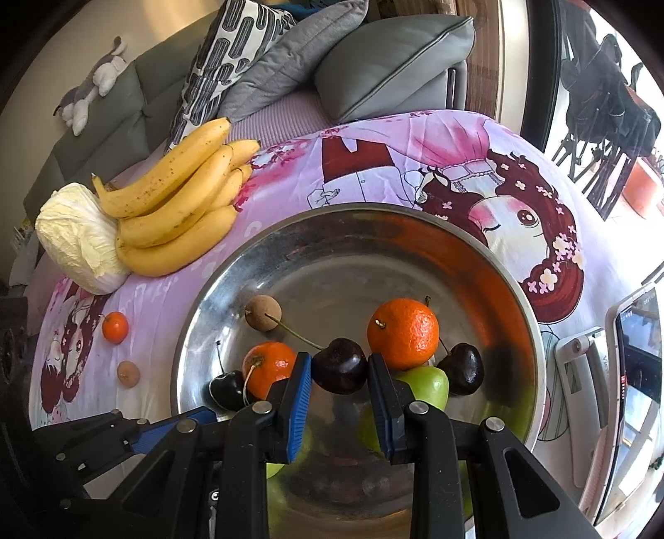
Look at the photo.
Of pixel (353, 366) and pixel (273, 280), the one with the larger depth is pixel (273, 280).
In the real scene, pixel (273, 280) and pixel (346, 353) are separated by 104 mm, point to point.
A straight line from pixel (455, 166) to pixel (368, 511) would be 309 mm long.
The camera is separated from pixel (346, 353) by 117 mm.
